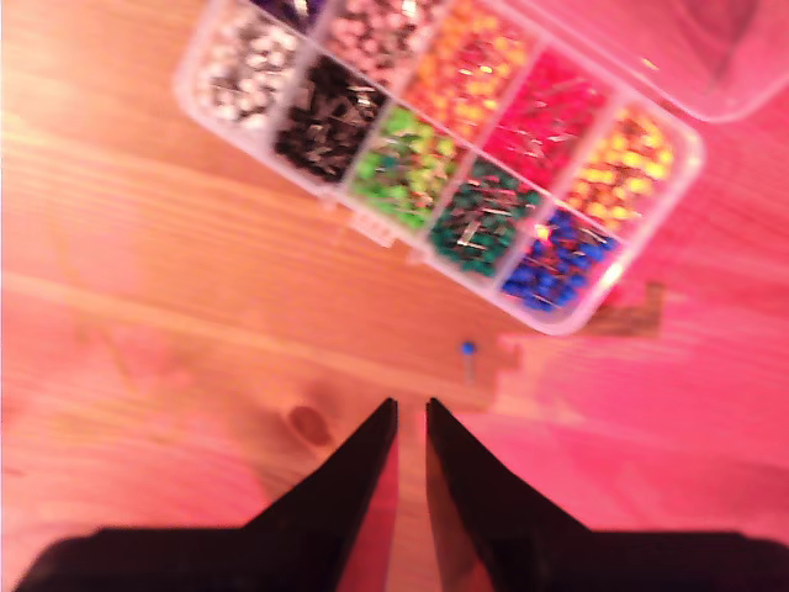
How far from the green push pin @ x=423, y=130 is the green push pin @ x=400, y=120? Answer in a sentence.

The Euclidean distance from the green push pin @ x=400, y=120 to the green push pin @ x=423, y=130 measures 0.7 cm.

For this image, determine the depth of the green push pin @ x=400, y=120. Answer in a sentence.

Relative to the camera, the green push pin @ x=400, y=120 sits at a depth of 14.9 cm.

